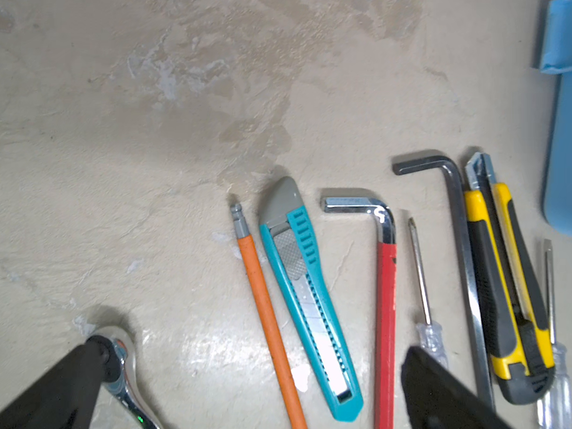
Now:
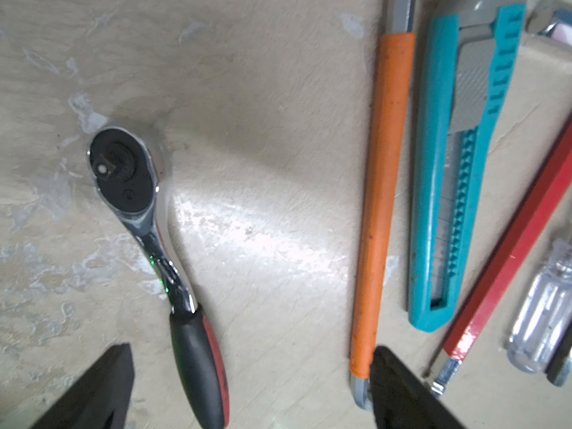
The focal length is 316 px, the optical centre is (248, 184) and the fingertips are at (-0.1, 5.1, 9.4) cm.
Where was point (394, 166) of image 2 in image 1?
[269, 307]
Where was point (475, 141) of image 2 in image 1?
[311, 280]
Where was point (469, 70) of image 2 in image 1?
[284, 247]
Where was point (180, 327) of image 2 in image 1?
out of view
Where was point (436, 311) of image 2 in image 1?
[346, 402]
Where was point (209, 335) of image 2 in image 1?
out of view
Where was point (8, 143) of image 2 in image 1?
[40, 355]
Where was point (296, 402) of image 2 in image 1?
out of view
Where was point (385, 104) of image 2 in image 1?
[250, 273]
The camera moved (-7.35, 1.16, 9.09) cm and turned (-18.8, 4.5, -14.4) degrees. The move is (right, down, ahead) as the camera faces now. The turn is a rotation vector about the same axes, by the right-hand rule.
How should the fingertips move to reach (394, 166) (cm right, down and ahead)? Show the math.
Match in image 1: (269, 307)
Lens distortion: small
Corrected for the turn = (269, 307) rotated by (18.8, -4.5, 14.4) degrees = (227, 197)
Shift in x = 227 - 394 = -167 px
Pixels from centre = 227 - 248 = -21 px
Depth = (focal length * move right - pixels from centre * move ahead) / shift = (316 * (-7.35) - (-21) * 9.09) / (-167) = (-2322.6 - (-190.89)) / (-167) = -2131.71 / (-167) = 12.8 cm
Right of the camera = (x - centre x) * depth / focal length = (394 - 248) * 12.8 / 316 = 5.9 cm
Down from the camera = (y - centre y) * depth / focal length = (166 - 184) * 12.8 / 316 = -0.7 cm
From the fingertips = (right, down, depth) - fingertips = (5.9, -0.7, 12.8) - (-0.1, 5.1, 9.4) = (6.0, -5.8, 3.4) cm
Between the fingers? no
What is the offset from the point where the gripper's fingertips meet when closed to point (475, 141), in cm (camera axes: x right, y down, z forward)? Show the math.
Match in image 1: (311, 280)
Lens distortion: small
Corrected for the turn = (311, 280) rotated by (18.8, -4.5, 14.4) degrees = (272, 183)
Shift in x = 272 - 475 = -203 px
Pixels from centre = 272 - 248 = 24 px
Depth = (focal length * move right - pixels from centre * move ahead) / shift = (316 * (-7.35) - 24 * 9.09) / (-203) = (-2322.6 - 218.16) / (-203) = -2540.76 / (-203) = 12.5 cm
Right of the camera ≈ 9.1 cm
Down from the camera ≈ -1.6 cm
From the fingertips = (right, down, depth) - fingertips = (9.1, -1.6, 12.5) - (-0.1, 5.1, 9.4) = (9.2, -6.7, 3.1) cm
Between the fingers? no
